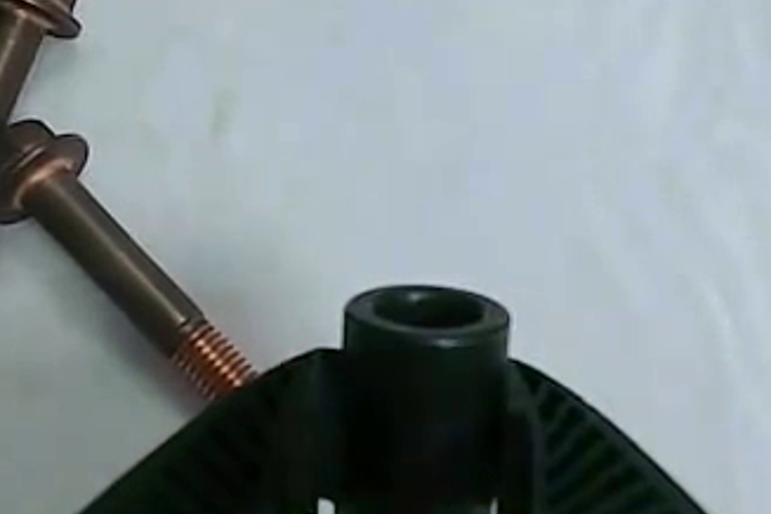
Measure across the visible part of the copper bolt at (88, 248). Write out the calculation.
Actual span ≈ 5.0 cm
Endpoints: (3, 133), (174, 364)
Apparent span = √((174 - 3)² + (364 - 133)²) = 287 px
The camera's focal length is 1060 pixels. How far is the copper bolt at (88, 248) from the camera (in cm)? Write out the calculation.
Distance = focal length × actual span / apparent span = 1060 × 5.0 / 287 = 18.5 cm
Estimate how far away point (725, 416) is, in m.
0.183
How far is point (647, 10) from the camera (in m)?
0.202
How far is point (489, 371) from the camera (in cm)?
12.8
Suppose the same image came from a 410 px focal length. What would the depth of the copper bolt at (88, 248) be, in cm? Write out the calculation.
Distance = focal length × actual span / apparent span = 410 × 5.0 / 287 = 7.1 cm
